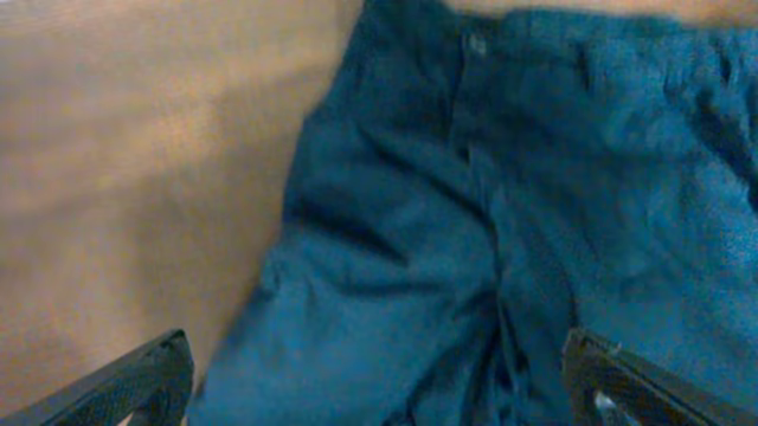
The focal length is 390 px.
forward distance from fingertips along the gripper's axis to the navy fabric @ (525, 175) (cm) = 21
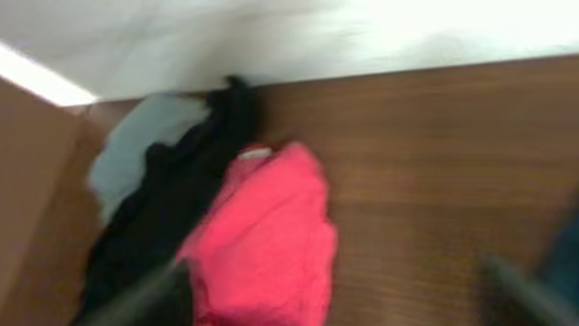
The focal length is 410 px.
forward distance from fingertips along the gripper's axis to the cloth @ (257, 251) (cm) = 23
